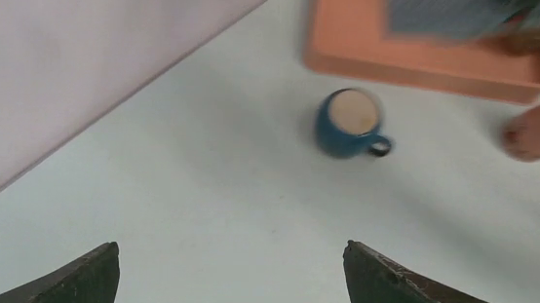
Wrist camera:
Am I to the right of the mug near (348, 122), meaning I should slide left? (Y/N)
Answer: N
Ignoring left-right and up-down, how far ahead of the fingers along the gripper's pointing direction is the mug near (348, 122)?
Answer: 29.6 centimeters
